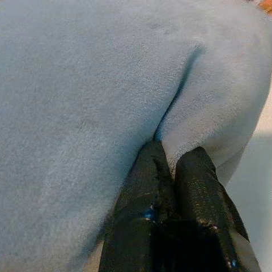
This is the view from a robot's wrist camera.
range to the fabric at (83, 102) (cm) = 8.9
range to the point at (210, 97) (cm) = 10.0
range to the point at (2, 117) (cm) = 8.5
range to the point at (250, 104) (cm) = 10.5
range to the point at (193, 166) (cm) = 7.4
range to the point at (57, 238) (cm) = 7.0
